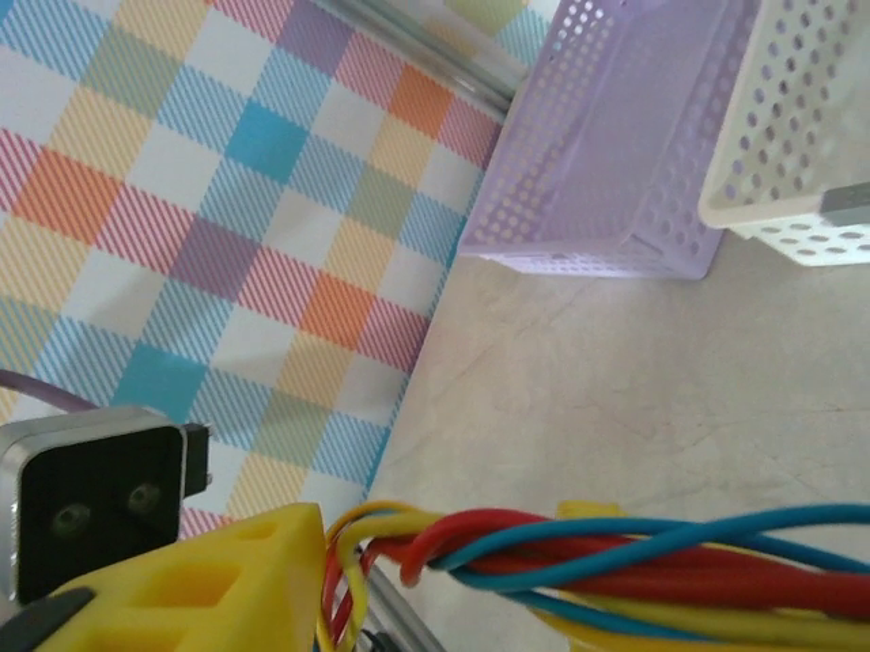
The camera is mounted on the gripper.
- the white basket near (x=786, y=184) separation from fingertips (m): 0.315
